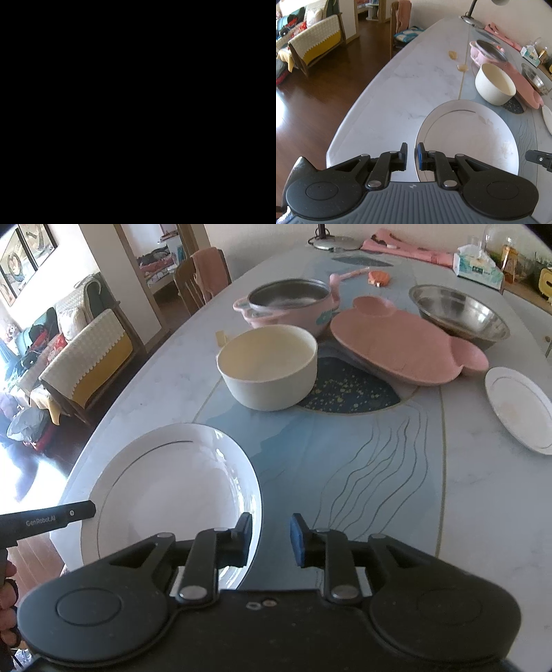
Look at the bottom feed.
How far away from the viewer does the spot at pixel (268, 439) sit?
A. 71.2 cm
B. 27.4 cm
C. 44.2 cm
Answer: B
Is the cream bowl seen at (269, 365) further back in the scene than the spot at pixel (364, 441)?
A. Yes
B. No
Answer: A
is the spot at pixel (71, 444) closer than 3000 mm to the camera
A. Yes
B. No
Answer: A
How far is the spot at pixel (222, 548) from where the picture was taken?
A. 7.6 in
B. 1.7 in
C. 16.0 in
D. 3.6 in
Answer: D
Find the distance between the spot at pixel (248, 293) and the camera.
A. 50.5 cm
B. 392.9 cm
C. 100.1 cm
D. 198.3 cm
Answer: A
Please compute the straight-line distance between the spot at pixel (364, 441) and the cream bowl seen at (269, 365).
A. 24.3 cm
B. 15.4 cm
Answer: B
